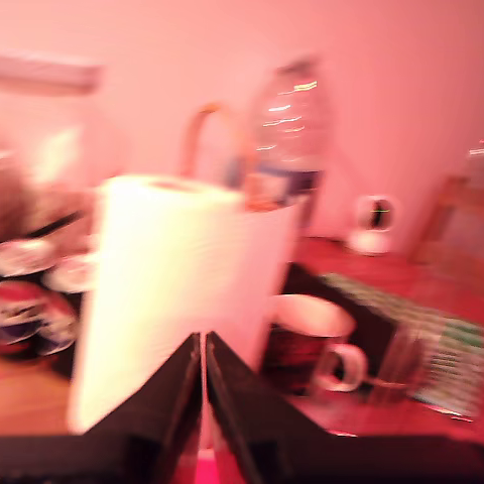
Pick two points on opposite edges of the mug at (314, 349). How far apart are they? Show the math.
Physical size ≈ 9.4 cm
Edges: (314, 296), (314, 384)
Apparent size = 384 - 296 = 88 px
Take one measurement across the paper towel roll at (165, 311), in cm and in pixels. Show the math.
Physical size ≈ 10.3 cm
Edges: (88, 298), (223, 321)
Apparent size = sqrt((223 - 88)^2 + (321 - 298)^2) = 137 px
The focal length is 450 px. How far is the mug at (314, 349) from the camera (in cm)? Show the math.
Distance = focal length * physical size / apparent size = 450 * 9.4 / 88 = 48.1 cm
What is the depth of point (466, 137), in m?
1.023
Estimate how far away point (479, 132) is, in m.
1.033
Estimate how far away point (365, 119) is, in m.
0.906
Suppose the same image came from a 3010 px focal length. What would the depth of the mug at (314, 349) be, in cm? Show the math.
Distance = focal length * physical size / apparent size = 3010 * 9.4 / 88 = 321.5 cm
